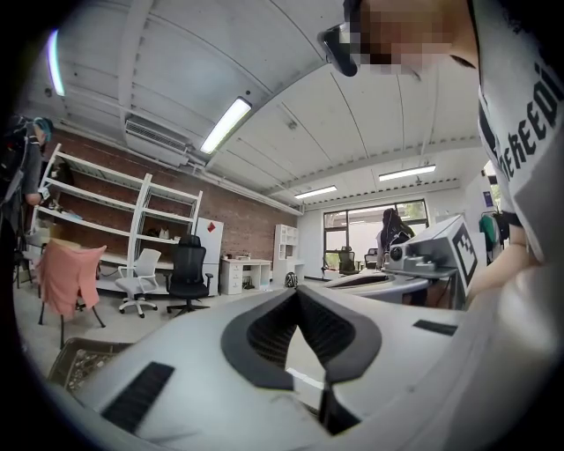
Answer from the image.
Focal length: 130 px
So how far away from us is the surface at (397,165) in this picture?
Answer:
The camera is 206.2 centimeters from the surface at (397,165).
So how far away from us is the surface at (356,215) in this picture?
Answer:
The camera is 374.7 centimeters from the surface at (356,215).
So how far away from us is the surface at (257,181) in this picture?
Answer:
The camera is 318.9 centimeters from the surface at (257,181).
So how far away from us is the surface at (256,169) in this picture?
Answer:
The camera is 268.2 centimeters from the surface at (256,169).
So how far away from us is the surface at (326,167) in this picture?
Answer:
The camera is 251.5 centimeters from the surface at (326,167).
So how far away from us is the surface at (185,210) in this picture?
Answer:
The camera is 209.8 centimeters from the surface at (185,210).
